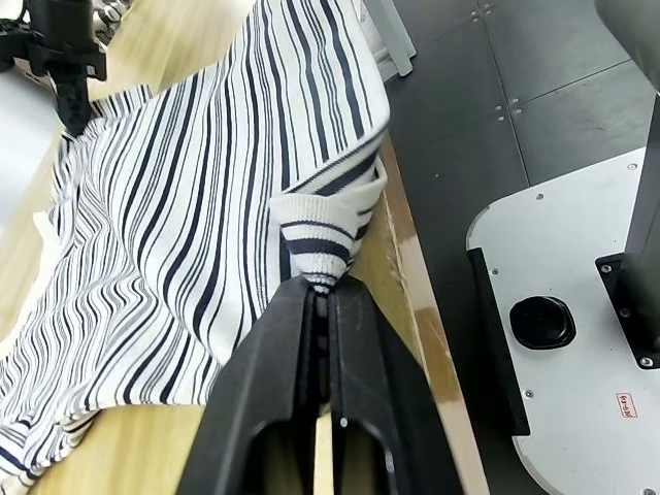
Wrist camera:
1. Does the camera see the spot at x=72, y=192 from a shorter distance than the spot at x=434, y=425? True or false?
False
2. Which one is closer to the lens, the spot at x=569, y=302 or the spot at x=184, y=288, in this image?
The spot at x=184, y=288
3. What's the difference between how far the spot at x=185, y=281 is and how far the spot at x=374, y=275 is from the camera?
0.032 meters
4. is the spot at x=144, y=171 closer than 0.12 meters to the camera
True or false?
False
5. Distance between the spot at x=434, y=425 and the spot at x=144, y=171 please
0.245 meters
